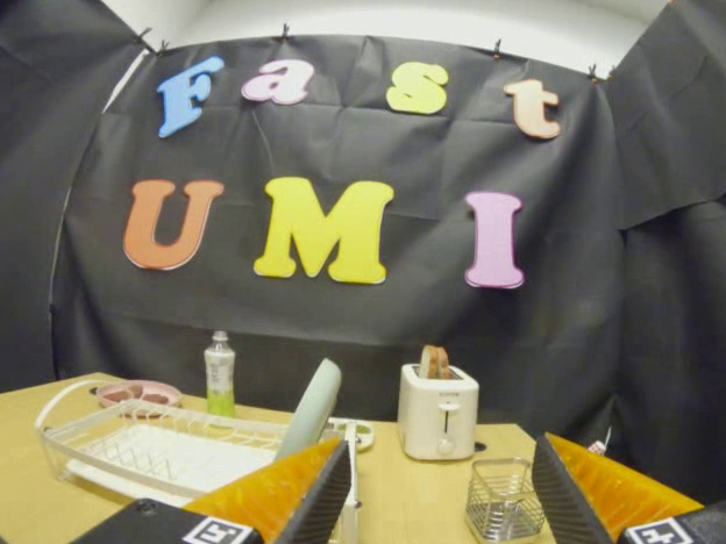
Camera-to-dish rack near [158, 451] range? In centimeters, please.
46 cm.
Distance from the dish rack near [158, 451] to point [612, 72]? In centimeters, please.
172 cm or so.
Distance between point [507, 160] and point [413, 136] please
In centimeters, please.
Looks like 29 cm.
